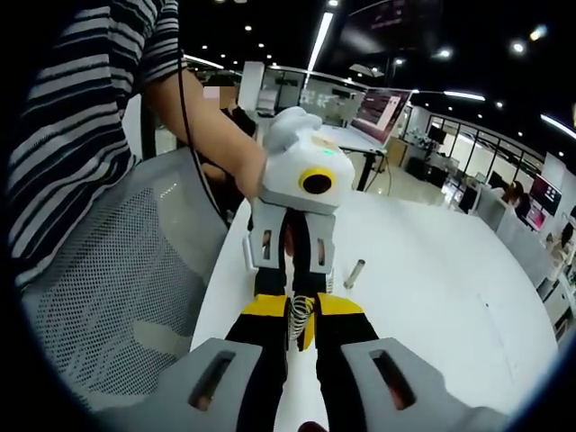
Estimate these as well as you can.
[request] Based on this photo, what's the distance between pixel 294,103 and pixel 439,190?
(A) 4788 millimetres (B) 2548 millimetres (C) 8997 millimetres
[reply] A
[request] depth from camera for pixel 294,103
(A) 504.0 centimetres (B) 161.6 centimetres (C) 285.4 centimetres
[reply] A
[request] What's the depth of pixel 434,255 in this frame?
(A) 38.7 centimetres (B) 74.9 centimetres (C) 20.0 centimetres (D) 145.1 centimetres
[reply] A
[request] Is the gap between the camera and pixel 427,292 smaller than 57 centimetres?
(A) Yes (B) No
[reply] A
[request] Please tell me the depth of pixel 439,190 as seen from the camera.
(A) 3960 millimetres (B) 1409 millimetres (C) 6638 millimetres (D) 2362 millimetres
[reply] A
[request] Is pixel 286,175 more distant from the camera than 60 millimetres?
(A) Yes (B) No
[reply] A
